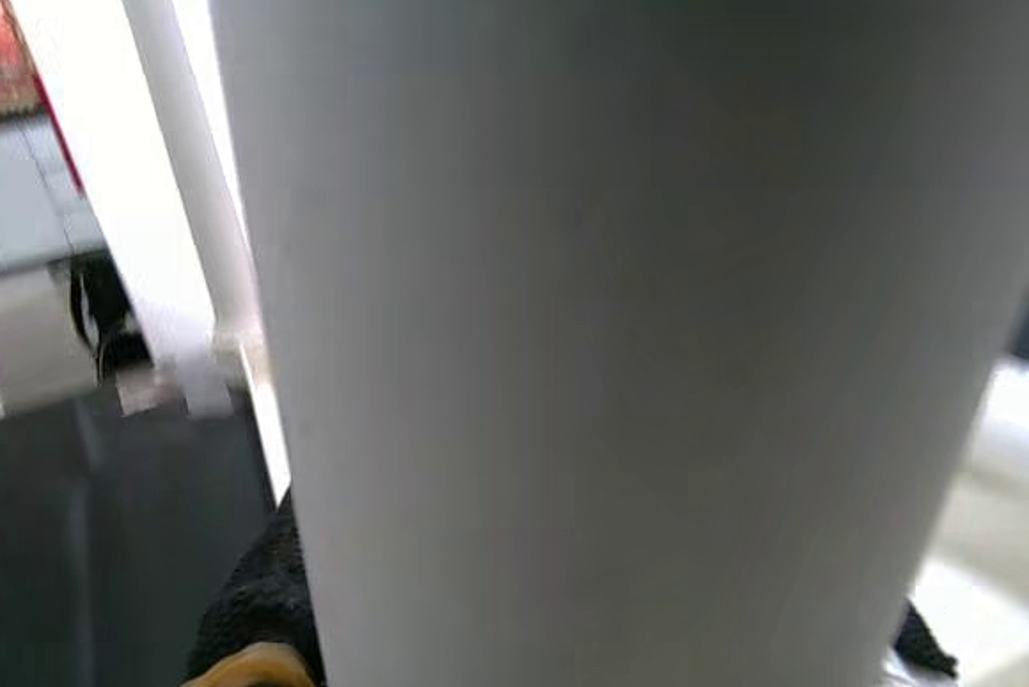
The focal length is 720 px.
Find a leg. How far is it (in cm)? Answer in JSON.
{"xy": [602, 368], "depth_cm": 4.3}
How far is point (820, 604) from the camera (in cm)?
5.3
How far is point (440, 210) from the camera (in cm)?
4.2
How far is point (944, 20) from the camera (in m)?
0.04
